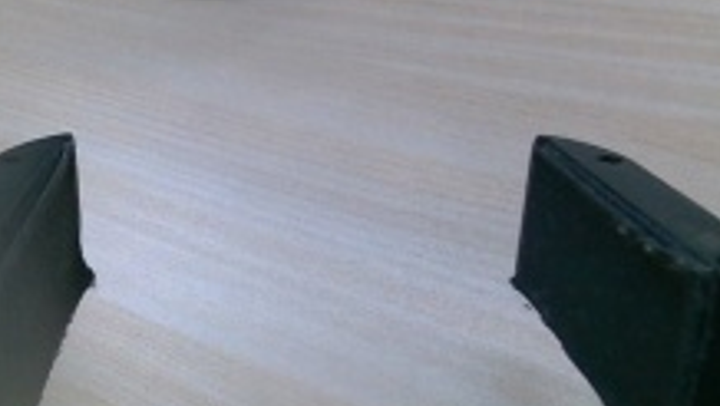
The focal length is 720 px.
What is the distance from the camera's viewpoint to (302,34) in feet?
0.629

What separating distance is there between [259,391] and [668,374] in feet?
0.309

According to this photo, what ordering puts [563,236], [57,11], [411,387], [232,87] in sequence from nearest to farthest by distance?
1. [563,236]
2. [411,387]
3. [232,87]
4. [57,11]

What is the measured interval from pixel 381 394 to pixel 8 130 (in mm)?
127

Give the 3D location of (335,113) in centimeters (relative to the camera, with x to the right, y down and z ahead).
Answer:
(-0.7, -2.2, 18.0)

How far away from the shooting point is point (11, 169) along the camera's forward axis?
0.281 feet

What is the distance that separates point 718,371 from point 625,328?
10 mm

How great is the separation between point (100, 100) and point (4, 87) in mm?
35

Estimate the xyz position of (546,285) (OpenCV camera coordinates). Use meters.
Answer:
(0.024, 0.011, 0.103)

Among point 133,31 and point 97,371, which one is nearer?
point 97,371

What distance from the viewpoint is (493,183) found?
167 mm

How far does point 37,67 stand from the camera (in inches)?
7.91

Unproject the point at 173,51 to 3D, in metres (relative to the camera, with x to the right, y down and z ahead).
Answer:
(-0.053, -0.043, 0.196)

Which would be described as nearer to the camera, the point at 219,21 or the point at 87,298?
the point at 87,298

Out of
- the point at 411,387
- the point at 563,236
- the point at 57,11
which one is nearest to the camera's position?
the point at 563,236

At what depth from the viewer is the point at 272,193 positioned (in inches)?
6.83

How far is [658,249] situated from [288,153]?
0.111m

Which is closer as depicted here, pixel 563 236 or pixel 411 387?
pixel 563 236

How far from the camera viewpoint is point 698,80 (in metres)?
0.171

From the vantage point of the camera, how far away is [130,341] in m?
0.162

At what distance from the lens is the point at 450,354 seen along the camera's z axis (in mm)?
153

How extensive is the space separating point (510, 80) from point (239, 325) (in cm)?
8.6

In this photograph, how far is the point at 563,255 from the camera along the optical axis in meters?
0.098
